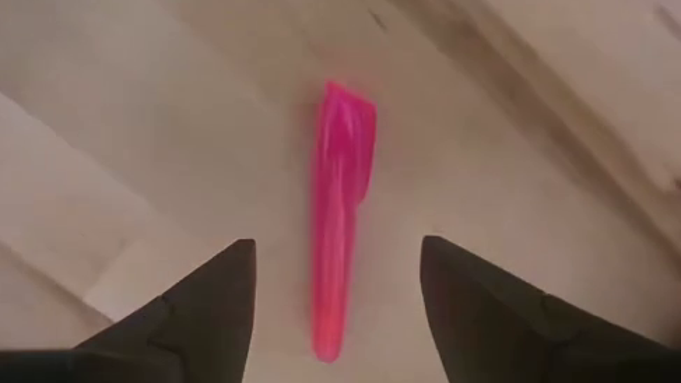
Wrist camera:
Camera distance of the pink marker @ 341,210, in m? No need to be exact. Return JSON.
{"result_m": 0.12}
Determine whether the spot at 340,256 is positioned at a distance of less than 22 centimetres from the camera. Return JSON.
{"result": true}
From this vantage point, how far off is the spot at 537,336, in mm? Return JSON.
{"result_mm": 67}
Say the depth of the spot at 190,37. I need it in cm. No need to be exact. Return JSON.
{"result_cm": 11}
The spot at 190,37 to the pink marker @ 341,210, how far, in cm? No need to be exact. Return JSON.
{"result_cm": 6}
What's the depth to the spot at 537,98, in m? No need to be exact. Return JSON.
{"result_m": 0.12}
